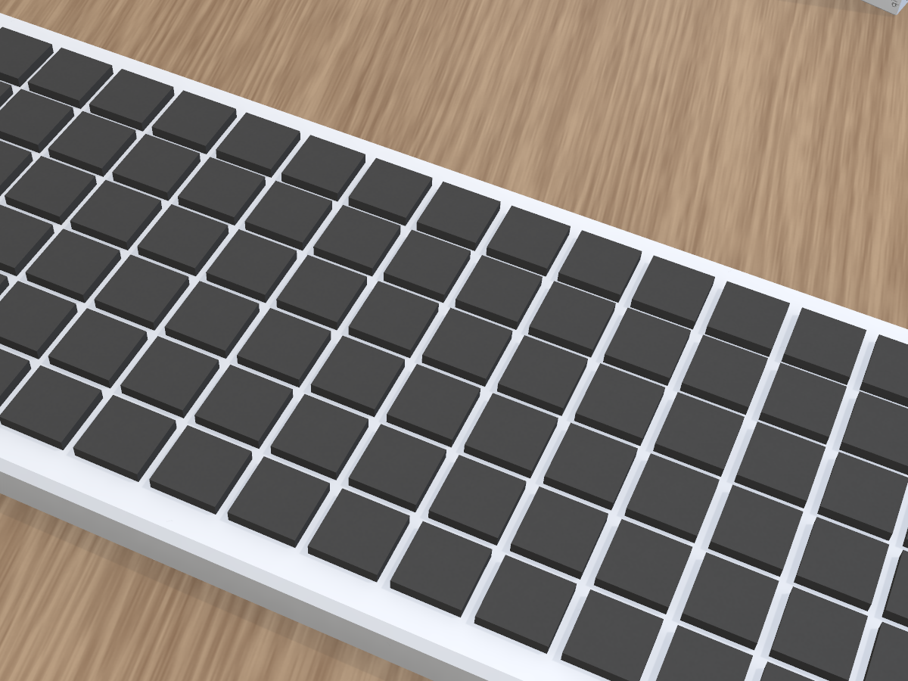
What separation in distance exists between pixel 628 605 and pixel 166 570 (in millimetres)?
100

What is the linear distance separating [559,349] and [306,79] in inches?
5.13

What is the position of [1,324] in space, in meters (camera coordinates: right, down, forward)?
(-0.104, -0.004, 0.343)

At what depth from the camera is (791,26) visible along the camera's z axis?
45.5cm

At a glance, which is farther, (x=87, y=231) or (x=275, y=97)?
(x=275, y=97)

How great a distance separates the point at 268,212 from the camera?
0.37m

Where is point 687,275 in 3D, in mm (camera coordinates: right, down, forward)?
(57, -16, 364)

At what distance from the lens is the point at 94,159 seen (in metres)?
0.38

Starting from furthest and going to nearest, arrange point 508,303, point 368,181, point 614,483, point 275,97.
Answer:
point 275,97
point 368,181
point 508,303
point 614,483

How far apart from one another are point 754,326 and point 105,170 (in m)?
0.17

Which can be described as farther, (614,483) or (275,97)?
(275,97)

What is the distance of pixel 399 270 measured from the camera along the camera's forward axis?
0.36 metres

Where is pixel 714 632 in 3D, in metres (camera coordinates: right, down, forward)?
(0.053, 0.060, 0.305)

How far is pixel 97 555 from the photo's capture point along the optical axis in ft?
1.07

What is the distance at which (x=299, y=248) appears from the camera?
36.7cm

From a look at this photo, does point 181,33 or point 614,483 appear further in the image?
point 181,33

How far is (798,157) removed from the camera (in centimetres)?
41.8

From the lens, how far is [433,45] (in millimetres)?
441

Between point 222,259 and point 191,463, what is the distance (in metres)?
0.06

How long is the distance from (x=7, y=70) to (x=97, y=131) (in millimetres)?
35

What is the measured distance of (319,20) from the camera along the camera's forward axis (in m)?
0.45

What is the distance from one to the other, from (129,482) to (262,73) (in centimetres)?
15.3

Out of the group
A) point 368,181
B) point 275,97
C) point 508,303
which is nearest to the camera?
point 508,303
